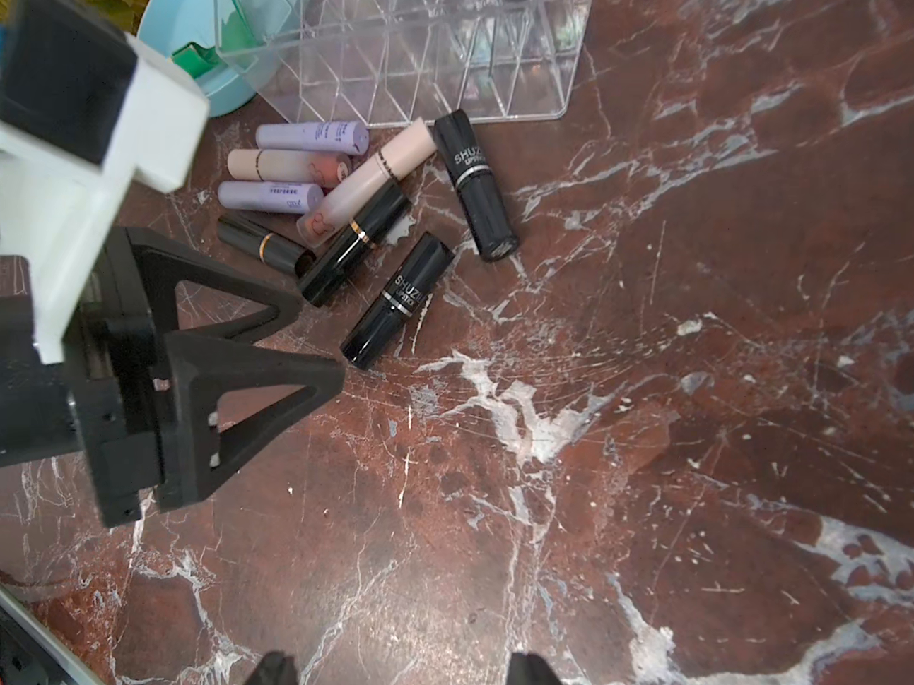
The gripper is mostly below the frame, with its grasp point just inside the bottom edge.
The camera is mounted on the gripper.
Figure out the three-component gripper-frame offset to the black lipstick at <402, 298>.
Right: 0 mm / up: 20 mm / forward: 183 mm.
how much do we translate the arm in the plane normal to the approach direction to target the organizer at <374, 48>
Left: 17 mm / up: 137 mm.
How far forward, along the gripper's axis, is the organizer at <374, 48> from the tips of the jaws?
292 mm.
